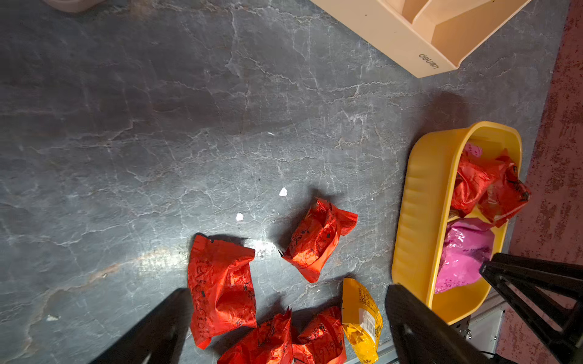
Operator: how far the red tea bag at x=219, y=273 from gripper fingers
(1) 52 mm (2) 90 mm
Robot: (2) 90 mm
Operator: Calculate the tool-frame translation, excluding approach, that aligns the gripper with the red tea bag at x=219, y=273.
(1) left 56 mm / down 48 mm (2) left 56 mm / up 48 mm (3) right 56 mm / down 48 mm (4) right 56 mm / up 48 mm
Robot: (1) left 56 mm / down 48 mm
